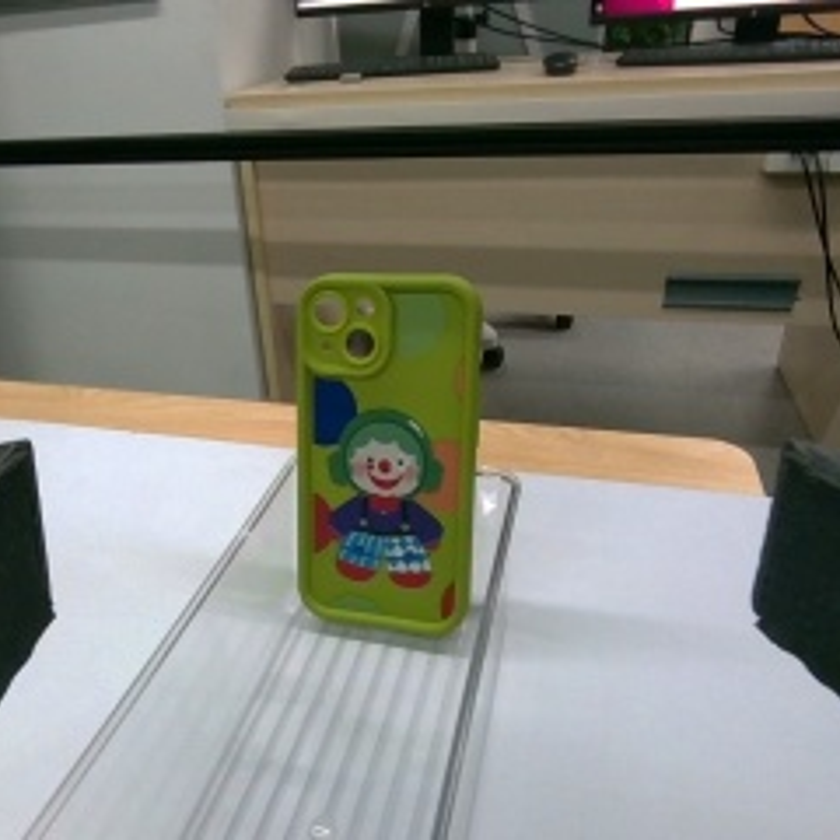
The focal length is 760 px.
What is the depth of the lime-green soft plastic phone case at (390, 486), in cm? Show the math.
True size ≈ 15.0 cm
Edges: (390, 274), (390, 628)
Size in the image = 628 − 274 = 354 px
Depth = focal length × true size / size in the image = 760 × 15.0 / 354 = 32.2 cm
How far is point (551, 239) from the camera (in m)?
1.398
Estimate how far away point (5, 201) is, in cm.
169.5
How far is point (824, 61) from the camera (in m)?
1.254
